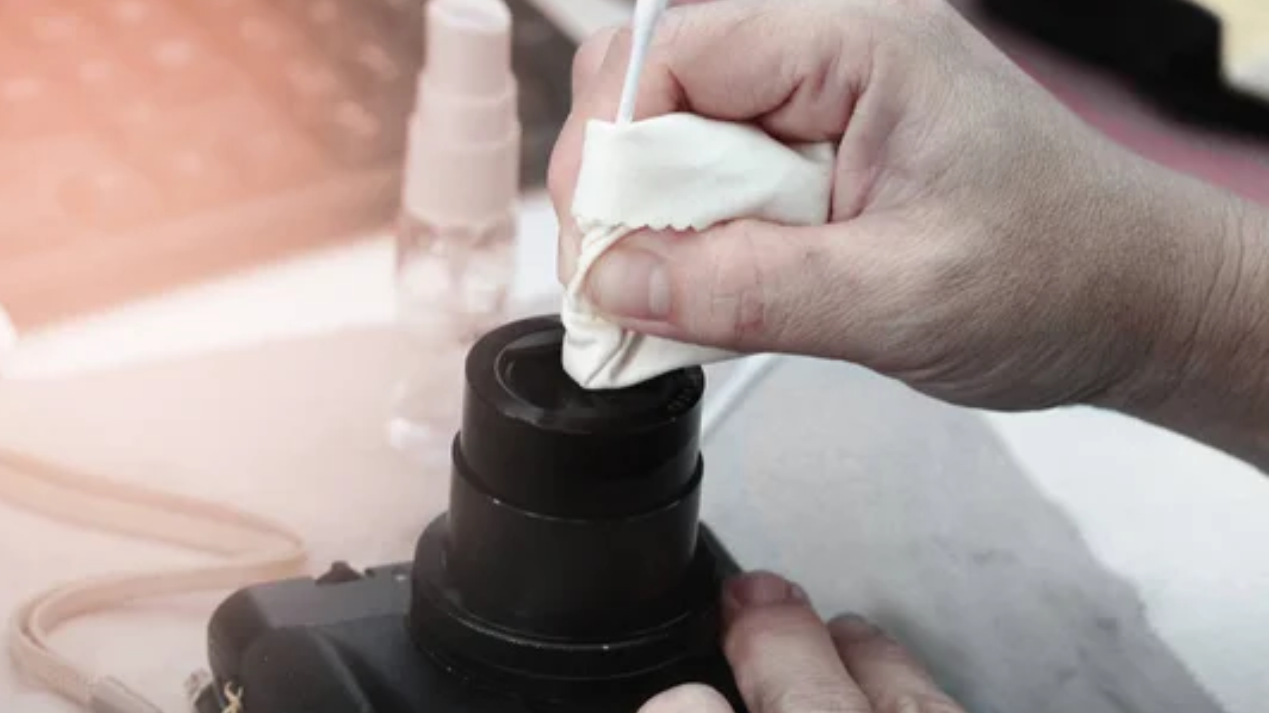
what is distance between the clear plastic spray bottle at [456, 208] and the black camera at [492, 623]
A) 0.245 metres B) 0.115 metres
B)

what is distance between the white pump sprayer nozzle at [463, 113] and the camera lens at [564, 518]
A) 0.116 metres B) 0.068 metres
A)

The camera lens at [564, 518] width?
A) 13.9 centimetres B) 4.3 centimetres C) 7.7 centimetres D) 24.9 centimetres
B)

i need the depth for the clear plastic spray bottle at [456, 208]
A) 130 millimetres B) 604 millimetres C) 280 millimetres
B)

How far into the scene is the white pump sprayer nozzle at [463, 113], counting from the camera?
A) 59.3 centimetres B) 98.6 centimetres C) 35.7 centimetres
A)

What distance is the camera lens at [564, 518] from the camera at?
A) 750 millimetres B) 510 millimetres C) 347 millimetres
B)

